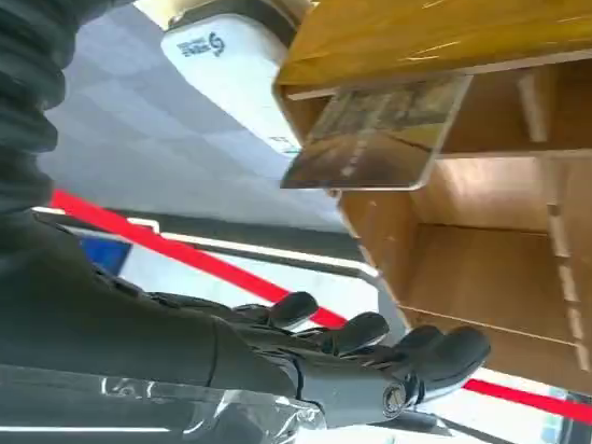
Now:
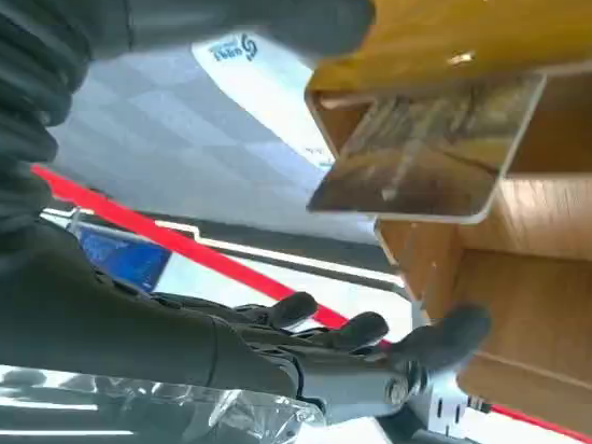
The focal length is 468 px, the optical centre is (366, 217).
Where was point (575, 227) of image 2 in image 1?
[511, 200]
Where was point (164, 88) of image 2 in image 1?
[116, 79]
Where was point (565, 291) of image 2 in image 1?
[505, 256]
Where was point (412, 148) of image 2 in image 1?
[366, 134]
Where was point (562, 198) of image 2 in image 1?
[497, 176]
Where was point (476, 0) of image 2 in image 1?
[416, 8]
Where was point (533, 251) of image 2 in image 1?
[477, 223]
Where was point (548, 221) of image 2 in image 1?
[488, 196]
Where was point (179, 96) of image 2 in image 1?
[132, 86]
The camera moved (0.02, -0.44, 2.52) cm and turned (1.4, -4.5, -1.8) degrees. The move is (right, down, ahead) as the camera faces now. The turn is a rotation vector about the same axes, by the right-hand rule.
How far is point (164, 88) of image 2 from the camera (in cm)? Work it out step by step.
Same point in image 1: (116, 79)
Lens distortion: small
With the camera's turn undone = (116, 79) rotated by (-1.4, 4.5, 1.8) degrees = (167, 89)
Disparity in x = 167 - 164 = 3 px, too small to triangulate
Estimated depth: about 222.8 cm
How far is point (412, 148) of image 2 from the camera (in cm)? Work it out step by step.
Same point in image 1: (366, 134)
Lens distortion: small
With the camera's turn undone = (366, 134) rotated by (-1.4, 4.5, 1.8) degrees = (405, 146)
Disparity in x = 405 - 412 = -7 px, too small to triangulate
Estimated depth: about 11.8 cm
